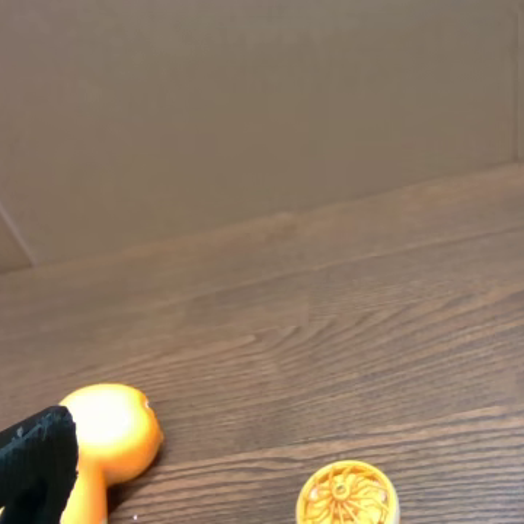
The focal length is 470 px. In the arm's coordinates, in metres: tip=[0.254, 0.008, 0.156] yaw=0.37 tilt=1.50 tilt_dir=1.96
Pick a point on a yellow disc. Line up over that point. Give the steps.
Yellow disc: at (348, 492)
Spot straight below the gripper: below the image
Gap right in the image ≈ -0.012 m
Gap up in the image ≈ 0.082 m
Image right, in the arm's axes = (cos(yaw), sin(yaw)) = (cos(0.37), sin(0.37)) = (0.932, 0.362)
Image up, in the arm's axes = (-sin(yaw), cos(yaw)) = (-0.362, 0.932)
Move = gap right · image right + gap up · image up = -0.012 · (0.932, 0.362) + 0.082 · (-0.362, 0.932) = (-0.041, 0.072) m
Goal = tip + move = (0.254, 0.008) + (-0.041, 0.072) = (0.213, 0.080) m
Length of the move = √((-0.041)² + 0.072²) = 0.083 m
Lined up to begin with (within 0.02 m)? 0.083 ≥ 0.02, so no
